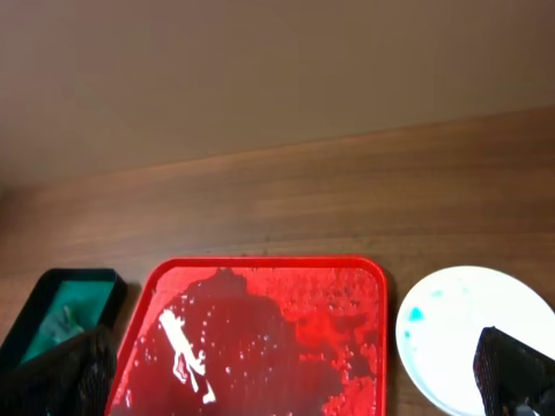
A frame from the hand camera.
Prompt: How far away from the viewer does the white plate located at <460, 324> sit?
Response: 461 mm

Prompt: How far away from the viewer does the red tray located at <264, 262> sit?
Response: 607 mm

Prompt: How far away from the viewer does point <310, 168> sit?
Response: 714 mm

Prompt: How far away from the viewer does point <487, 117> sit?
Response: 647 mm

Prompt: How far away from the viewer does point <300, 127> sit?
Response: 735 mm

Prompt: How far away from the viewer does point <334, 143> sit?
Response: 731 mm

